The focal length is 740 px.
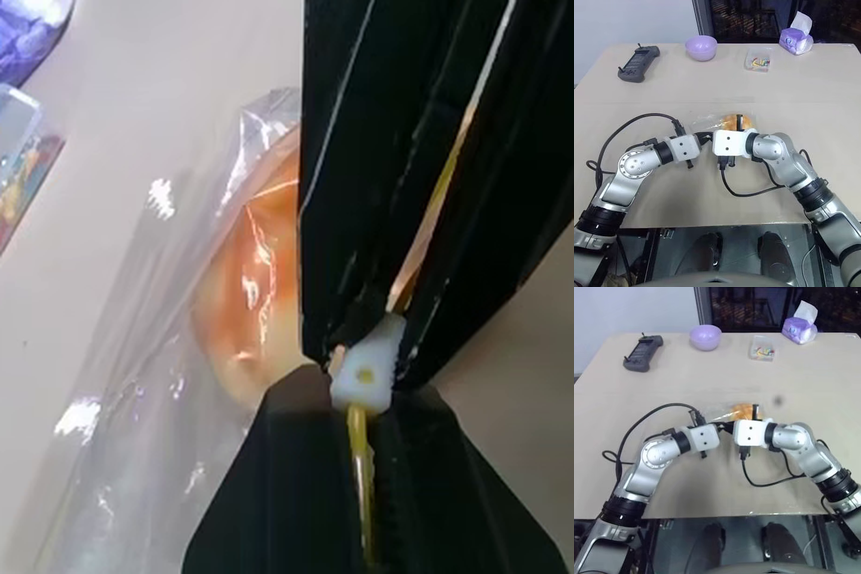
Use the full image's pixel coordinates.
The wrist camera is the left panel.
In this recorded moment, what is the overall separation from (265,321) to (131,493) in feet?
0.300

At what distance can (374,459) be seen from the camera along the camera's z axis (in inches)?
2.92

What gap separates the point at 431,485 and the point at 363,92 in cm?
3.7

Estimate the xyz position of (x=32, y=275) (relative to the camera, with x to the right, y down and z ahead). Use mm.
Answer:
(-137, -6, 395)

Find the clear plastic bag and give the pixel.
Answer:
(139, 490)

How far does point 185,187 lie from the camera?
0.309 metres

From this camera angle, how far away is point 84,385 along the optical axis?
28.9 centimetres

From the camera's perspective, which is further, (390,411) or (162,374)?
(162,374)

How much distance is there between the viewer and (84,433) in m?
0.270

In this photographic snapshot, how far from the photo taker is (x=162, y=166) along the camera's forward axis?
0.336 metres

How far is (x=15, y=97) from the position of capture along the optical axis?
450 mm

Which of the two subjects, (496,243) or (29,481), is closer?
(496,243)

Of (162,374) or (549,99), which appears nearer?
(549,99)

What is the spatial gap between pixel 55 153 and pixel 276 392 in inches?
16.25

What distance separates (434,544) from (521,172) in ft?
0.113

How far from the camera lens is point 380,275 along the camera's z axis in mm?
80

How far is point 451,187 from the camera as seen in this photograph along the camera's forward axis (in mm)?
76

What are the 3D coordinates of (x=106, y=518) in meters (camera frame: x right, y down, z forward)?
(-0.059, 0.076, 0.234)
